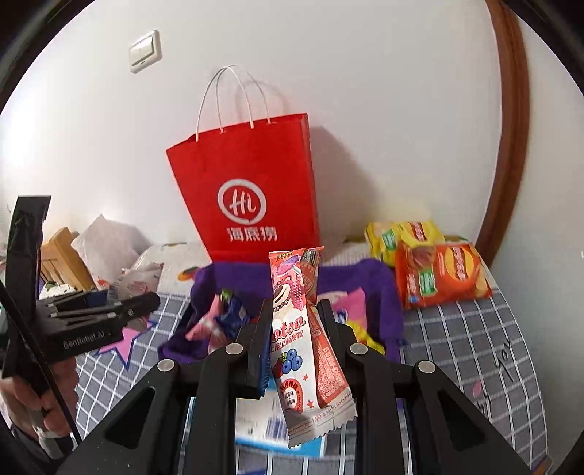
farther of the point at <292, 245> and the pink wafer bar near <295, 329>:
the point at <292, 245>
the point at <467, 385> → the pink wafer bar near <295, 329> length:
307 mm
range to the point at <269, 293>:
389 mm
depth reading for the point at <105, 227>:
456 mm
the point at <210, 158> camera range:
304 mm
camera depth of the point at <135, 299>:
152 mm
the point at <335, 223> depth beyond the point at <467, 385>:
301 mm
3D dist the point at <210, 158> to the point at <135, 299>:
236 mm
